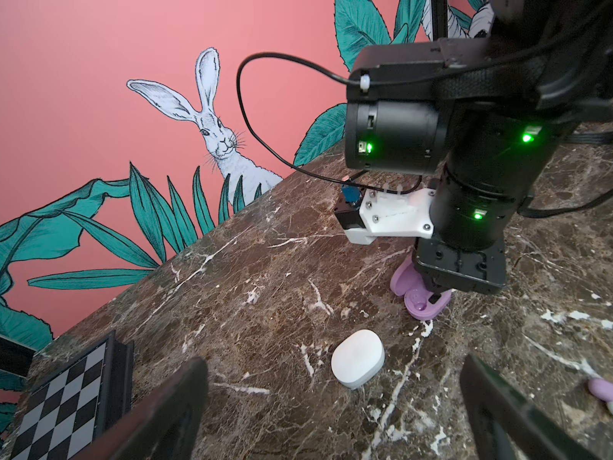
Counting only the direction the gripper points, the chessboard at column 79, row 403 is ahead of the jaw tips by 14 cm.
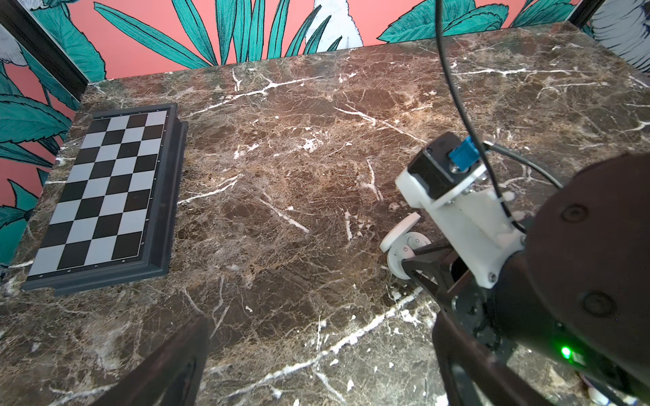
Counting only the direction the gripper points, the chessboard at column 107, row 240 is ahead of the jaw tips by 15 cm.
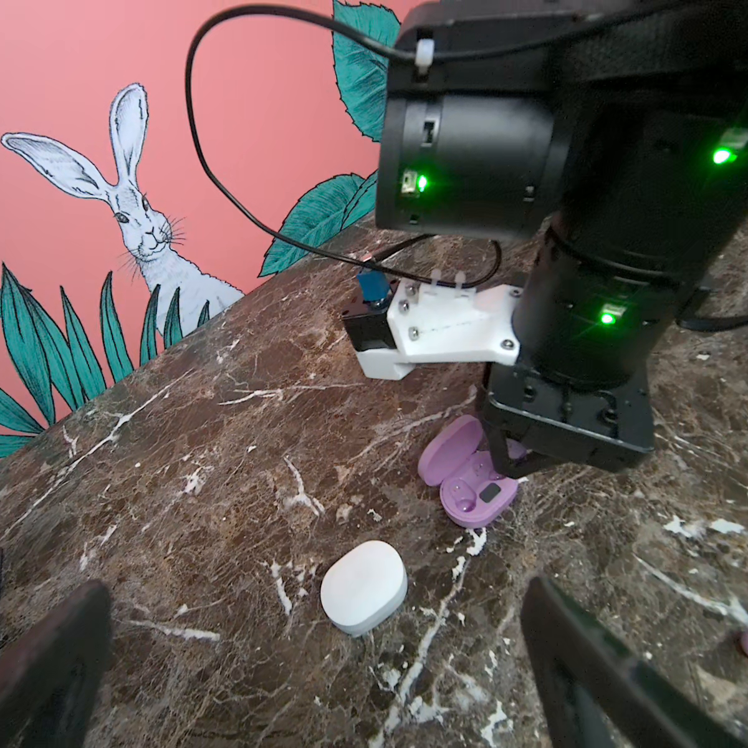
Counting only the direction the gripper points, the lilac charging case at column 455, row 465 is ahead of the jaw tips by 19 cm.
